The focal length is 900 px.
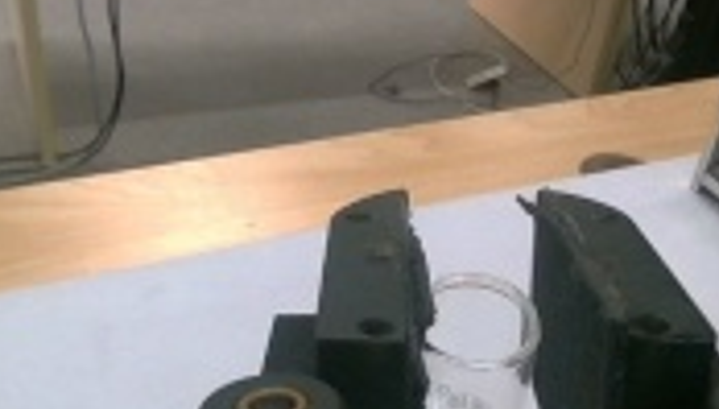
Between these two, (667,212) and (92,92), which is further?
(92,92)

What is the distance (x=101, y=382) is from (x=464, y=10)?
222.9 centimetres

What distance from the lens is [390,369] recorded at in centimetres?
8.0

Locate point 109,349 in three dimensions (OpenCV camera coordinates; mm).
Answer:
(-91, 53, 325)

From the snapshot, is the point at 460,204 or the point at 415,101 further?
the point at 415,101

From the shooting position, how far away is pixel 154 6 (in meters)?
2.251

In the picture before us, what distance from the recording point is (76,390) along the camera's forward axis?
1.009ft

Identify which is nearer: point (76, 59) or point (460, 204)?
point (460, 204)

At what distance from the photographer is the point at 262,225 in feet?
1.418

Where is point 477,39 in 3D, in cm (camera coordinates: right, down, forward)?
(29.7, -41.3, 227.1)

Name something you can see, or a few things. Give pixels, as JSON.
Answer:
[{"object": "clear glass tube", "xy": [477, 369]}]

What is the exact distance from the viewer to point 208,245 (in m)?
0.414

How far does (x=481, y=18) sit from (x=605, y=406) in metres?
2.383

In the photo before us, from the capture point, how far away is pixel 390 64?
212.3cm

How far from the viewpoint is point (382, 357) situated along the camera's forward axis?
0.079 metres

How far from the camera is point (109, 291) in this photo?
35.2 centimetres

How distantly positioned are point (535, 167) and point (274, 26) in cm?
179.2

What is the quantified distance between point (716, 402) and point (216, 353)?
0.894 feet
